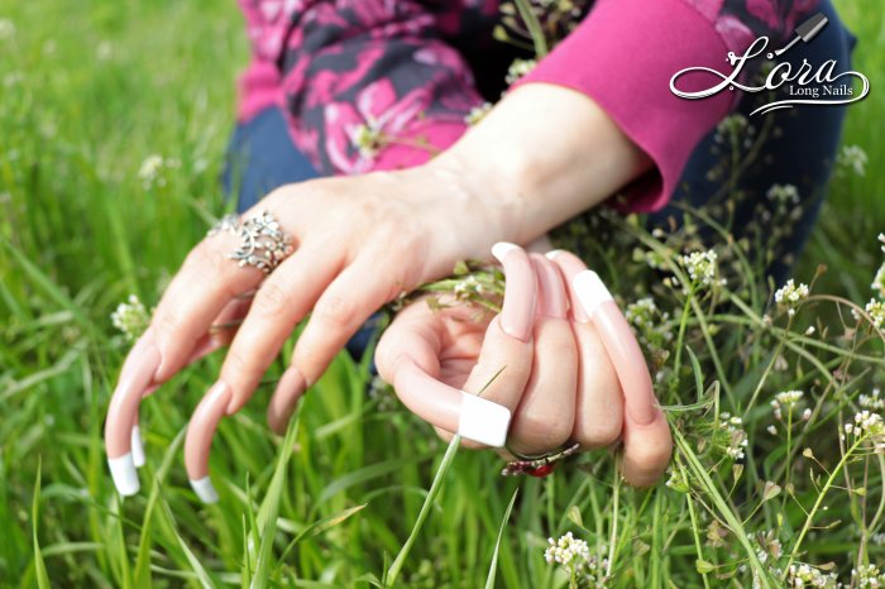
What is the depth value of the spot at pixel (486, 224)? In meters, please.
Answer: 0.470 m
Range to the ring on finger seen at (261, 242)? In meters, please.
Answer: 0.457 m
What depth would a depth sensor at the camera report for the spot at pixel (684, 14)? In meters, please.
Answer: 0.476 m
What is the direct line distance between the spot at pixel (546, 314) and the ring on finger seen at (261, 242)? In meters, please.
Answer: 0.098 m
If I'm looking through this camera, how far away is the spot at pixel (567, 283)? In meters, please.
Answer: 0.433 m
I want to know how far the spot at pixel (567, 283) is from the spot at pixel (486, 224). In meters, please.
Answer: 0.048 m
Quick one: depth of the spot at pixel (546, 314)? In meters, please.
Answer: 0.419 m
